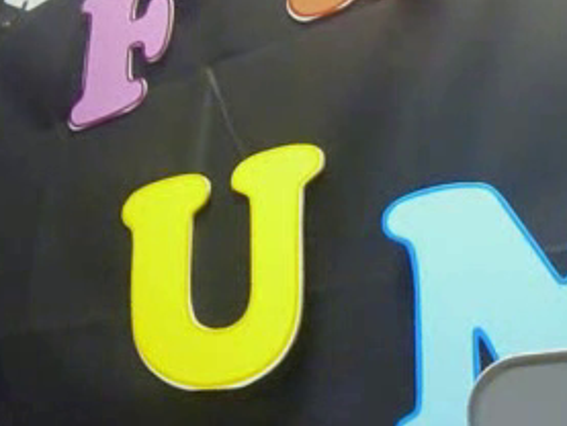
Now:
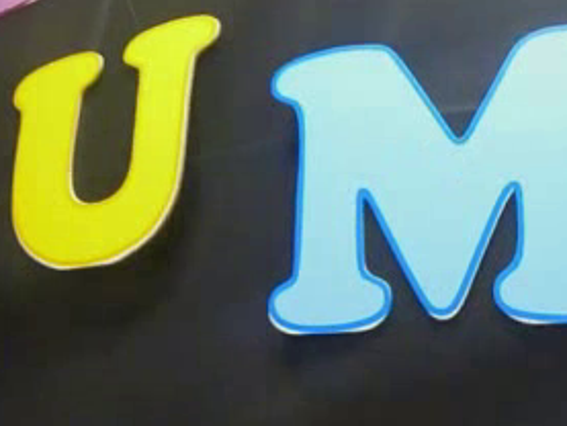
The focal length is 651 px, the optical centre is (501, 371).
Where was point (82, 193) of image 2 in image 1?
[204, 318]
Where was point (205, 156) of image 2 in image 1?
[322, 287]
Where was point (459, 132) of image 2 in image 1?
[564, 272]
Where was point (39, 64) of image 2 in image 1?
[144, 181]
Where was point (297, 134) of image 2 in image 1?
[412, 273]
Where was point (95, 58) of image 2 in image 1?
[201, 181]
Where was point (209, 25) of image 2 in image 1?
[313, 155]
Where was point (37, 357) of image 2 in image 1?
out of view
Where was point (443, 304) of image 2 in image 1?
out of view
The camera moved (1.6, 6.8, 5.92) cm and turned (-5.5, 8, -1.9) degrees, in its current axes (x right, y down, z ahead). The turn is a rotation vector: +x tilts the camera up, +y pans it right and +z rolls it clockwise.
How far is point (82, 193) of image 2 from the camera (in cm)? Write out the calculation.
Same point in image 1: (204, 318)
Lens distortion: too large to triangulate
Estimated depth ≈ 57.9 cm
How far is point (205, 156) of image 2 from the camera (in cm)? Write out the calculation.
Same point in image 1: (322, 287)
Lens distortion: too large to triangulate
Estimated depth ≈ 55.9 cm
